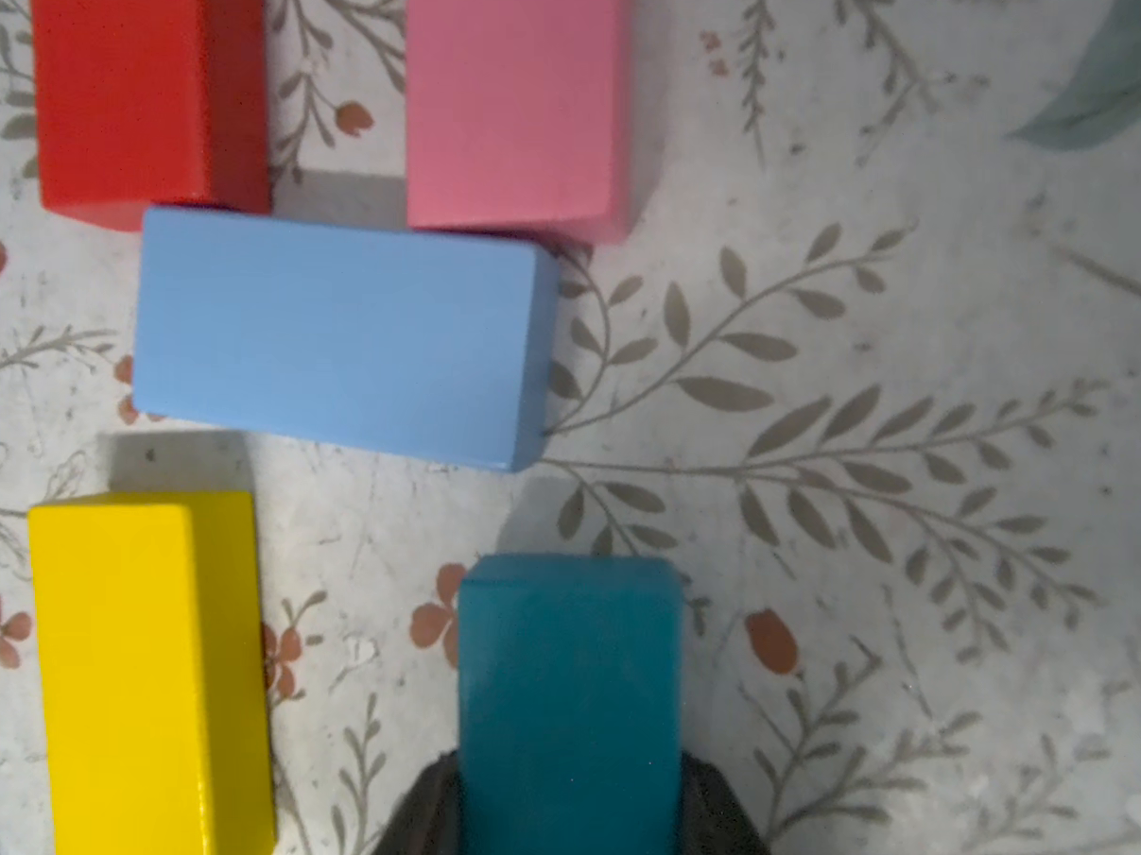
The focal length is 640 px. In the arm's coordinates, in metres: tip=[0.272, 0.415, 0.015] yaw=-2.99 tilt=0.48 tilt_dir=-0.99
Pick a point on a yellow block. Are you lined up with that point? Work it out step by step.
Yellow block: pixel (150, 699)
Going straight down, the gripper lands at: (580, 798)
Offset right in the image ≈ -0.066 m
Offset up in the image ≈ 0.012 m
Image right, in the arm's axes = (cos(yaw), sin(yaw)) = (cos(-2.99), sin(-2.99)) = (-0.989, -0.151)
Image up, in the arm's axes = (-sin(yaw), cos(yaw)) = (0.151, -0.989)
Move = offset right · image right + offset up · image up = -0.066 · (-0.989, -0.151) + 0.012 · (0.151, -0.989) = (0.067, -0.002) m
Target = tip + move = (0.272, 0.415) + (0.067, -0.002) = (0.339, 0.413) m
Distance to move = √(0.067² + (-0.002)²) = 0.067 m
Lined up (within 0.02 m)? 0.067 ≥ 0.02, so no
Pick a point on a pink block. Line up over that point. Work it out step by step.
Pink block: pixel (515, 47)
Going straight down, the gripper lands at: (580, 798)
Offset right in the image ≈ -0.007 m
Offset up in the image ≈ 0.097 m
Image right, in the arm's axes = (cos(yaw), sin(yaw)) = (cos(-2.99), sin(-2.99)) = (-0.989, -0.151)
Image up, in the arm's axes = (-sin(yaw), cos(yaw)) = (0.151, -0.989)
Move = offset right · image right + offset up · image up = -0.007 · (-0.989, -0.151) + 0.097 · (0.151, -0.989) = (0.022, -0.095) m
Target = tip + move = (0.272, 0.415) + (0.022, -0.095) = (0.294, 0.320) m
Distance to move = √(0.022² + (-0.095)²) = 0.098 m
Lined up already (within 0.02 m)? 0.098 ≥ 0.02, so no
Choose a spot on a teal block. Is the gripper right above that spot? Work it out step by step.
Teal block: pixel (564, 658)
Going straight down, the gripper lands at: (580, 798)
Offset right in the image ≈ 0.000 m
Offset up in the image ≈ 0.024 m
Image right, in the arm's axes = (cos(yaw), sin(yaw)) = (cos(-2.99), sin(-2.99)) = (-0.989, -0.151)
Image up, in the arm's axes = (-sin(yaw), cos(yaw)) = (0.151, -0.989)
Move = offset right · image right + offset up · image up = 0.000 · (-0.989, -0.151) + 0.024 · (0.151, -0.989) = (0.004, -0.024) m
Target = tip + move = (0.272, 0.415) + (0.004, -0.024) = (0.276, 0.391) m
Distance to move = √(0.004² + (-0.024)²) = 0.024 m
Lined up (within 0.02 m)? 0.024 ≥ 0.02, so no
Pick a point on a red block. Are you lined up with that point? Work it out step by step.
Red block: pixel (139, 47)
Going straight down, the gripper lands at: (580, 798)
Offset right in the image ≈ -0.063 m
Offset up in the image ≈ 0.103 m
Image right, in the arm's axes = (cos(yaw), sin(yaw)) = (cos(-2.99), sin(-2.99)) = (-0.989, -0.151)
Image up, in the arm's axes = (-sin(yaw), cos(yaw)) = (0.151, -0.989)
Move = offset right · image right + offset up · image up = -0.063 · (-0.989, -0.151) + 0.103 · (0.151, -0.989) = (0.078, -0.092) m
Target = tip + move = (0.272, 0.415) + (0.078, -0.092) = (0.350, 0.323) m
Distance to move = √(0.078² + (-0.092)²) = 0.121 m
Lined up (within 0.02 m)? 0.121 ≥ 0.02, so no
